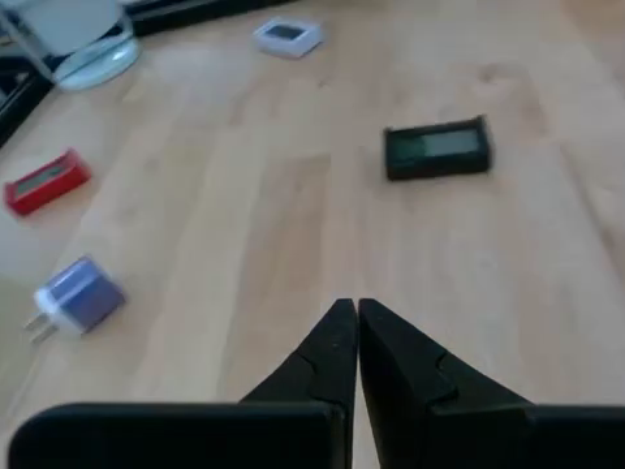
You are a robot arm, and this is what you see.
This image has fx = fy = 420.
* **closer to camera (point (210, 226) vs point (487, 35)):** Point (210, 226)
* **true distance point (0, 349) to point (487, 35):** 41.1 centimetres
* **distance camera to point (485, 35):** 34.0 centimetres
